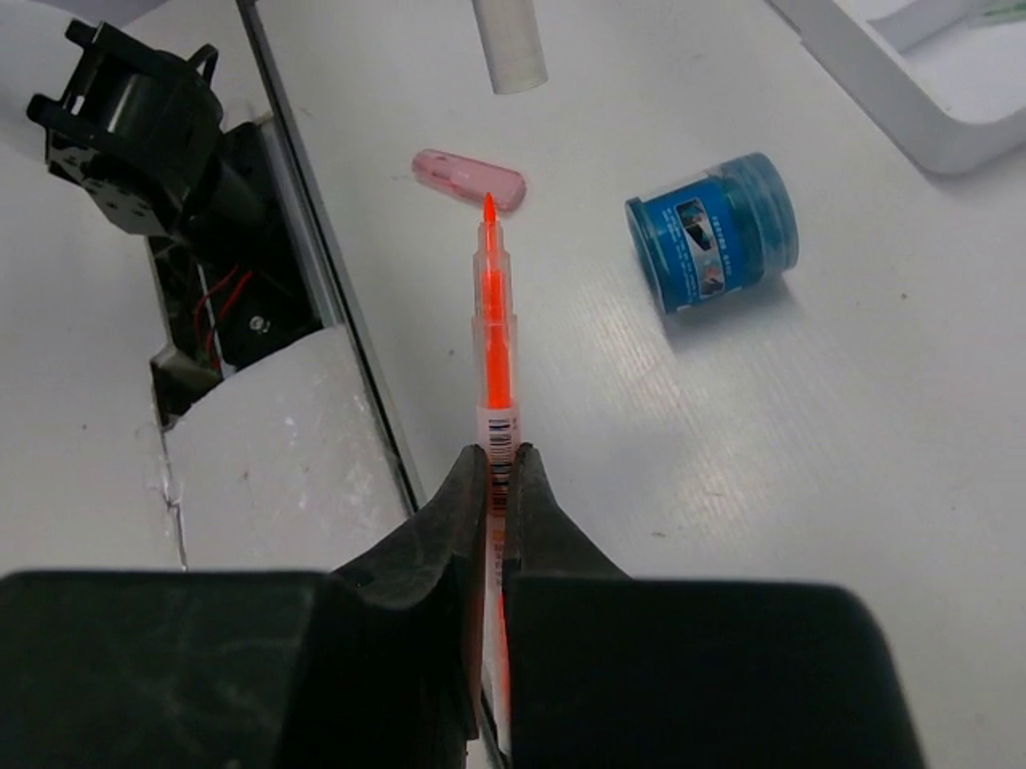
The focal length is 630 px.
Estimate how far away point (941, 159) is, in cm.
33.0
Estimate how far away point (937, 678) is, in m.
0.270
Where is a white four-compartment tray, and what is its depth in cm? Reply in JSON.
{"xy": [935, 112], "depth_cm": 31.4}
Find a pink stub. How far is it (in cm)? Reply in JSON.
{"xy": [460, 177], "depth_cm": 41.3}
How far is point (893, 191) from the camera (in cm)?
34.6
